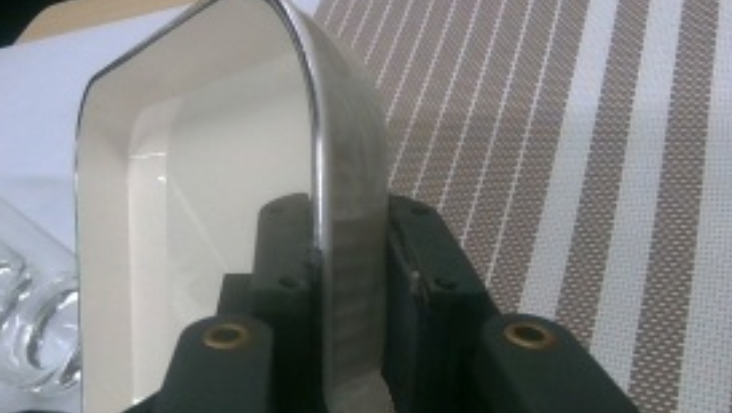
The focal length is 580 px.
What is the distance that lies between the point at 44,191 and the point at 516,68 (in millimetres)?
303

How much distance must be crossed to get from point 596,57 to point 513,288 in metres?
0.10

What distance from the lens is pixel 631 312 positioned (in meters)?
0.18

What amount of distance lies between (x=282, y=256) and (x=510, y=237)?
0.14 metres

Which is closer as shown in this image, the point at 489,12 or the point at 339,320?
the point at 339,320

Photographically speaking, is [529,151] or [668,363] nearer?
[668,363]

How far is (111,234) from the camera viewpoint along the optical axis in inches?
8.18

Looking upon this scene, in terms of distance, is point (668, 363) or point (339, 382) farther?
point (668, 363)

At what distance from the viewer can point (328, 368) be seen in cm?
8.2

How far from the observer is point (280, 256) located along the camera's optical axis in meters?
0.09

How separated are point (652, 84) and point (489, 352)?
7.42 inches

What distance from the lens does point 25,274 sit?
0.729 feet

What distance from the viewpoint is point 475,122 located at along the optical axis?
9.76 inches

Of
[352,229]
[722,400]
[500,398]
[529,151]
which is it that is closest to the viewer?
[500,398]

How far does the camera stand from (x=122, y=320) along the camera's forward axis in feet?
0.66

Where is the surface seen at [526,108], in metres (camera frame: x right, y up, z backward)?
(0.063, 0.039, -0.242)

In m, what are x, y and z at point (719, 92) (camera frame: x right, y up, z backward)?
(0.118, 0.039, -0.213)

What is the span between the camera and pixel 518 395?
62 mm

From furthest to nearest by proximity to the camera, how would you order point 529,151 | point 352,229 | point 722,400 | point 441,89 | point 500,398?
point 441,89 > point 529,151 > point 722,400 > point 352,229 > point 500,398

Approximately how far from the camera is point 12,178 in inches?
15.64

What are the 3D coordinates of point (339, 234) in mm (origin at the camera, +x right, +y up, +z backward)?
(-4, -4, -87)

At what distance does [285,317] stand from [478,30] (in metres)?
0.23

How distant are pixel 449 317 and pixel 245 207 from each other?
11.2 cm
